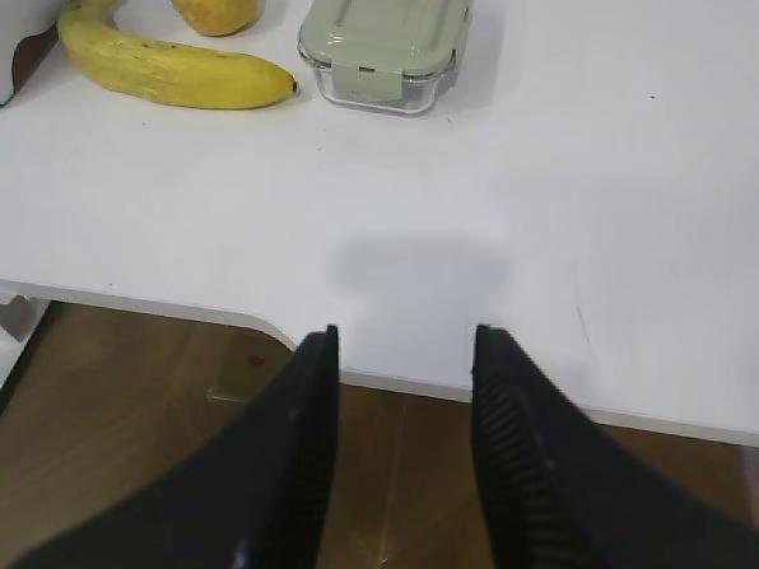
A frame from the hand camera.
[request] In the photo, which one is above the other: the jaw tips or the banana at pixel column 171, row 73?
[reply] The banana at pixel column 171, row 73
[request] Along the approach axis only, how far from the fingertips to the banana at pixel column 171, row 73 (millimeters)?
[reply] 328 mm
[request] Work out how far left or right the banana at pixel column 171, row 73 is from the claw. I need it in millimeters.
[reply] Left: 148 mm
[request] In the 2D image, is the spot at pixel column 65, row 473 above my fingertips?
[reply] No
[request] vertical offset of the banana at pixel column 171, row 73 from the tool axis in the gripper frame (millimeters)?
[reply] Up: 2 mm
